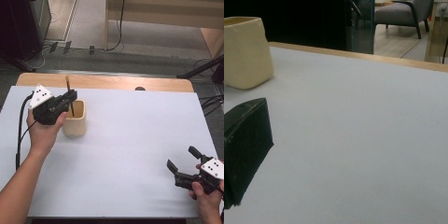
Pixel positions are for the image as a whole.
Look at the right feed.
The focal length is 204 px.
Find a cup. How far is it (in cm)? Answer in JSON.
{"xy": [236, 50], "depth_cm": 32.6}
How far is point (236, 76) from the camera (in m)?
0.348
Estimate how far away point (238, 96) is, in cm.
35.1
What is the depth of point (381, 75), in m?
0.398
